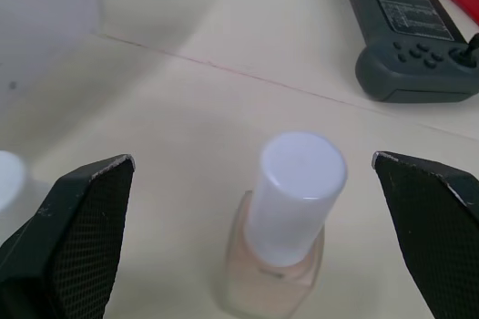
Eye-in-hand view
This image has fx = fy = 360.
Input: Compute the depth of the white cap at 302,168 in camera coordinates. (in mm) No need to be exact. Number only.
Output: 94
Input: Is the white cap at 302,168's width bigger than 10 millimeters?
Output: yes
